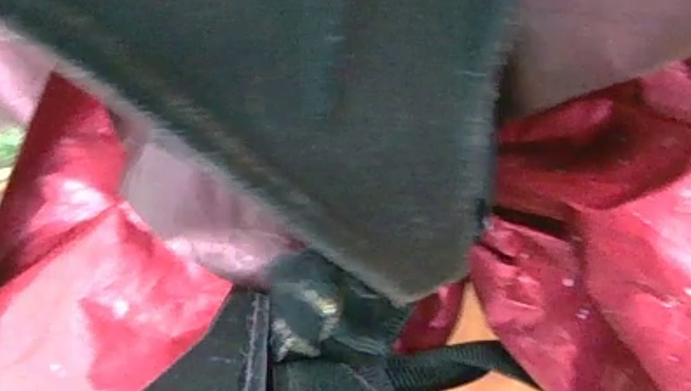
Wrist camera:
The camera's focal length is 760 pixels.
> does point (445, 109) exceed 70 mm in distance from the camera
Yes
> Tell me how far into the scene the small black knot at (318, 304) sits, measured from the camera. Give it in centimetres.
Depth: 11.0 cm.
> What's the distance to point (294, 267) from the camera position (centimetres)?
Close to 11.6 cm.
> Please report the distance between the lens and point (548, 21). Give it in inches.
Maybe 4.8 in.
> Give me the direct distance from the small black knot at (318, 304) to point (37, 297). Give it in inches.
Roughly 3.4 in.
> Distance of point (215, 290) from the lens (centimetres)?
Somewhere near 15.5 cm.
